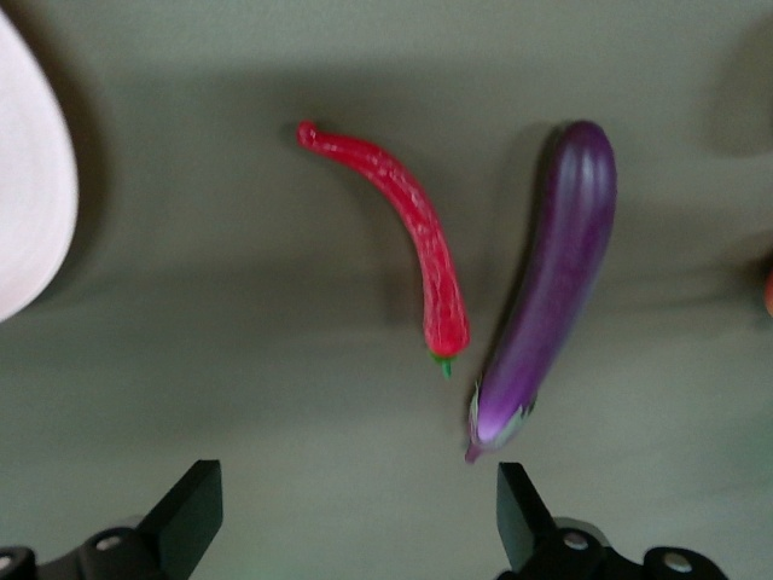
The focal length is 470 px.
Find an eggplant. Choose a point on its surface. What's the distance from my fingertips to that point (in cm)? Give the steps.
Where the fingertips would meet: pixel (360, 472), depth ~ 16.4 cm
Eggplant: pixel (575, 218), depth ~ 25.0 cm
Forward = object depth - fingertip depth = 25.0 - 16.4 = 8.6 cm
Right of the fingertips ~ 11.0 cm
Down from the fingertips ~ -10.4 cm
Distance = sqrt(forward**2 + right**2 + down**2) = sqrt(8.6**2 + 11.0**2 + (-10.4)**2) = 17.4 cm
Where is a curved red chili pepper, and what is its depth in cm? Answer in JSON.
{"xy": [447, 326], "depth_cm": 28.1}
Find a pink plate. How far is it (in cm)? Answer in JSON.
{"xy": [39, 178], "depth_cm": 20.9}
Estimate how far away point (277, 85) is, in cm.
22.2
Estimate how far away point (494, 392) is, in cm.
31.3
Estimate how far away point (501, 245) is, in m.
0.29
